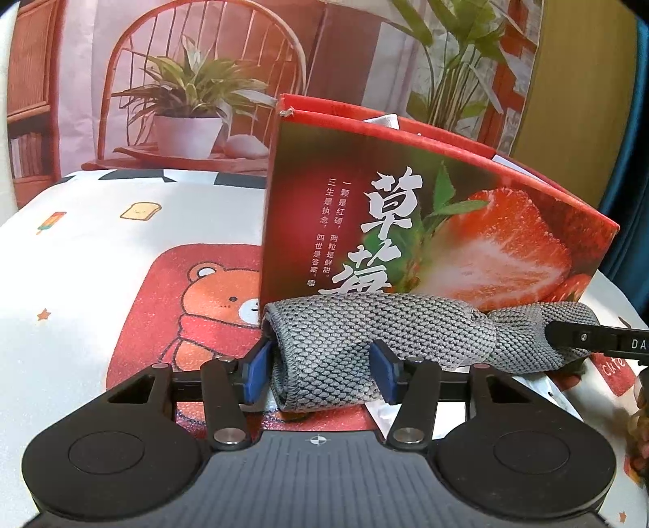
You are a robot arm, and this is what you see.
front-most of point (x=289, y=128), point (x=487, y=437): point (x=487, y=437)
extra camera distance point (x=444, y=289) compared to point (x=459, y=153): 1.9 inches
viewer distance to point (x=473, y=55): 16.9 inches
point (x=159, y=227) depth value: 9.8 inches
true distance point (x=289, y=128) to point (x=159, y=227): 7.6 inches
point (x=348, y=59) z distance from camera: 17.1 inches
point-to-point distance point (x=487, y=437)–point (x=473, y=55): 26.0 inches
